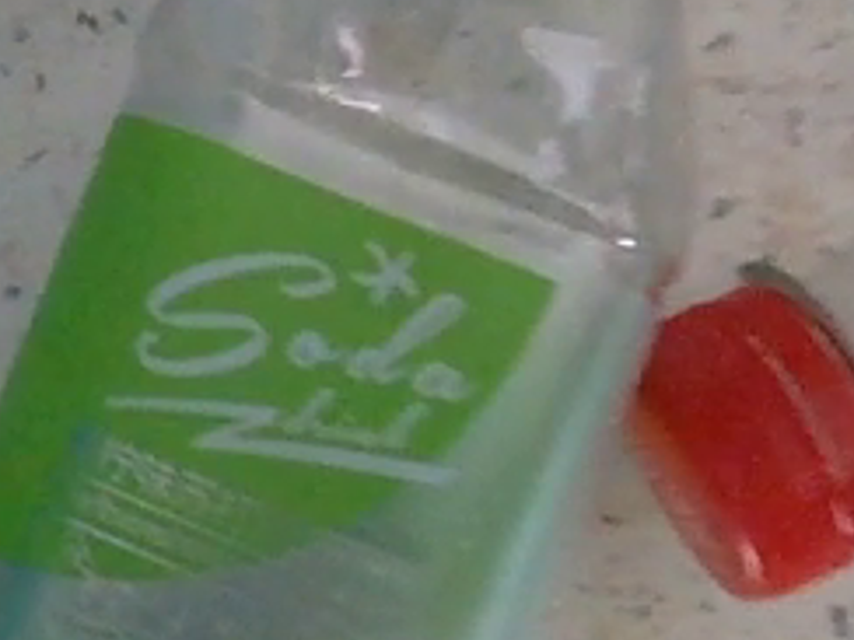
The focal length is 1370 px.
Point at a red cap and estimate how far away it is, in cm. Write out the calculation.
Location: (764, 442)
Edges: (687, 313), (838, 564)
Span in the image = sqrt((838 - 687)^2 + (564 - 313)^2) = 293 px
Actual span: about 2.8 cm
Distance = focal length * actual span / span in the image = 1370 * 2.8 / 293 = 13.1 cm
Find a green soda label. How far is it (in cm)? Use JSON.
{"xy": [274, 582], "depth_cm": 11.4}
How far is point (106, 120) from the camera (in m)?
0.174
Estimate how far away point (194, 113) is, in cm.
11.7
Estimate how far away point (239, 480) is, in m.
0.114
